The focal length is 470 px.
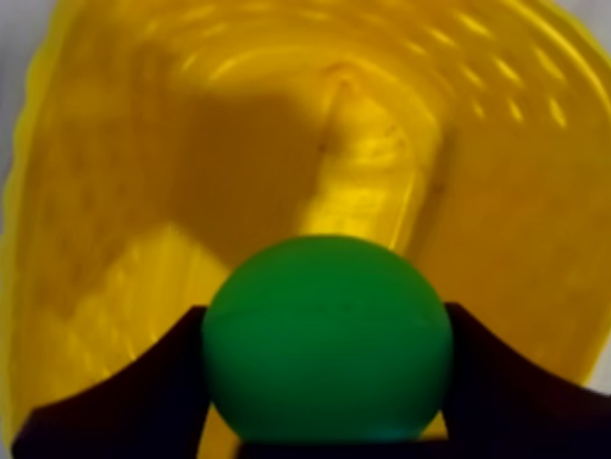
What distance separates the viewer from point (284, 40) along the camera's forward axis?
0.192 meters

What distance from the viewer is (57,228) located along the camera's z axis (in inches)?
5.34

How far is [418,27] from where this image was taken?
16.7cm

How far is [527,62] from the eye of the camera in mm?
146

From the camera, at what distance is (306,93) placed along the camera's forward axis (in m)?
0.205

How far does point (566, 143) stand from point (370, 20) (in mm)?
90

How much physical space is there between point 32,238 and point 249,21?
118 millimetres

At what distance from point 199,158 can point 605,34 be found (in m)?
0.235

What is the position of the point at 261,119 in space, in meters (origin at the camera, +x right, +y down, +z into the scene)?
(-0.020, -0.049, 0.207)

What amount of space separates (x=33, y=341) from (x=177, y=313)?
10.2 cm

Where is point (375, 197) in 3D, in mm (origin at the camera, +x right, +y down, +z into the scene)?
(33, -15, 224)

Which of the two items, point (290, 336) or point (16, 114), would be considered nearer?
point (290, 336)

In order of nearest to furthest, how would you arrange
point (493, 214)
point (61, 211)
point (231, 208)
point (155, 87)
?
point (61, 211), point (155, 87), point (493, 214), point (231, 208)

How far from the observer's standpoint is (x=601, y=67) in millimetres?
119

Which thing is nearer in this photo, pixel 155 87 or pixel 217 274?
pixel 155 87

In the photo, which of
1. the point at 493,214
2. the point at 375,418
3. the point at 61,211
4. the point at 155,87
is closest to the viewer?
the point at 375,418

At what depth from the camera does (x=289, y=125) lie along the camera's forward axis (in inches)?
8.25

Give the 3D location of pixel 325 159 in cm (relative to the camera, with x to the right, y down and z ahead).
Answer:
(0.9, -3.2, 21.6)

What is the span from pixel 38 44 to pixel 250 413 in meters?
0.202

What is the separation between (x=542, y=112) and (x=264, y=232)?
0.135 meters

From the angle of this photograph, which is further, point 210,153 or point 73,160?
point 210,153

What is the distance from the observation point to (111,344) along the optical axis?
18.7 centimetres

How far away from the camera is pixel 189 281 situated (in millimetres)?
225
